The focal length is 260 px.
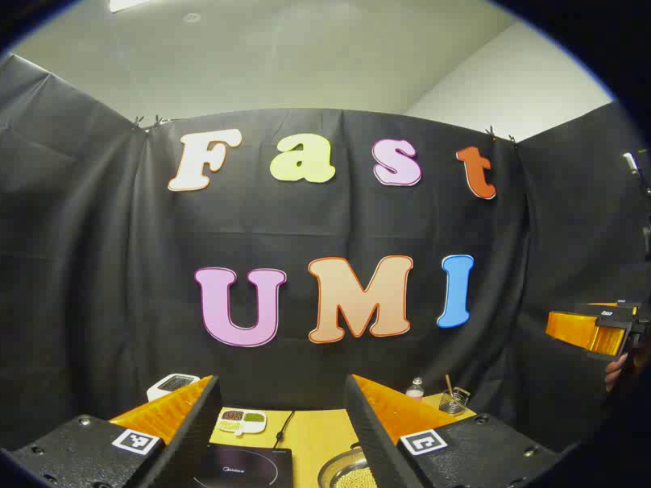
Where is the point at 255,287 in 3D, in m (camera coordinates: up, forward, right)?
(-0.159, 0.786, -0.220)

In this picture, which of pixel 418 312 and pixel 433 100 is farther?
pixel 433 100

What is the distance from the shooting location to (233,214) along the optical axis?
82.0cm

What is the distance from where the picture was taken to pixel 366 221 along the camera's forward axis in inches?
33.17

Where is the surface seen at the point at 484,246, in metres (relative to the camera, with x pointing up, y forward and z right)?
(0.001, 0.870, 0.625)

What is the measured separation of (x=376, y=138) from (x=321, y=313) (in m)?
0.75

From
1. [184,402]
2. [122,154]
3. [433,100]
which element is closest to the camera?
[184,402]

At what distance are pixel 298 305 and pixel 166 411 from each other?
720mm

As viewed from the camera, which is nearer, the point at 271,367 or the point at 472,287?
the point at 271,367

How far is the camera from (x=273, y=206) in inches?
32.88

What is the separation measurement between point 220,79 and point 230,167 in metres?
1.00

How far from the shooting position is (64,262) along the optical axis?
0.48 m

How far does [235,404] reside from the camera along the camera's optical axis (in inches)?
27.94

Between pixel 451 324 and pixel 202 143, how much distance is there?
1.23 meters

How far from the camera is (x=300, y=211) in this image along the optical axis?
839 mm

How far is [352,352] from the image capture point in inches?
31.09

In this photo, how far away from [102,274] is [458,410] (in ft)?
4.46

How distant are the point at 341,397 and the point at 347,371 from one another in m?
0.12

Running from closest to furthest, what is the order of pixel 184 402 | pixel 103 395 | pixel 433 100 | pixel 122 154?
pixel 184 402
pixel 103 395
pixel 122 154
pixel 433 100

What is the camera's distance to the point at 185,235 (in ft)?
2.60

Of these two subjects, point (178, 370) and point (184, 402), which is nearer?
point (184, 402)

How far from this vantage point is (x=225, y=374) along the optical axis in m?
0.73

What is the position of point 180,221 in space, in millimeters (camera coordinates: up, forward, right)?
(98, 801, -506)
